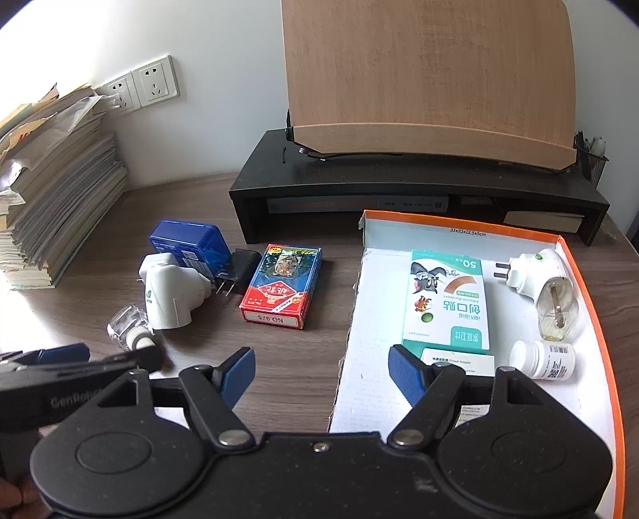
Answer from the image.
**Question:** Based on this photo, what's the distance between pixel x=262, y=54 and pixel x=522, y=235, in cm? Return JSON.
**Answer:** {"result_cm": 43.4}

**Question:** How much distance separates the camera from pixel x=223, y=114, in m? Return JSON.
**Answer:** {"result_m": 0.429}

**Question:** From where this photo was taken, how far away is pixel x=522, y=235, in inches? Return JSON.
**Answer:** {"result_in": 10.3}

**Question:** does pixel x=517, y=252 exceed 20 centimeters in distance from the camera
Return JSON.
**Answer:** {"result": true}

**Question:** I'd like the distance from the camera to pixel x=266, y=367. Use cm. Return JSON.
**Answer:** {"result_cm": 24.0}

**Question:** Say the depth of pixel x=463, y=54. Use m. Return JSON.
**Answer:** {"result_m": 0.241}

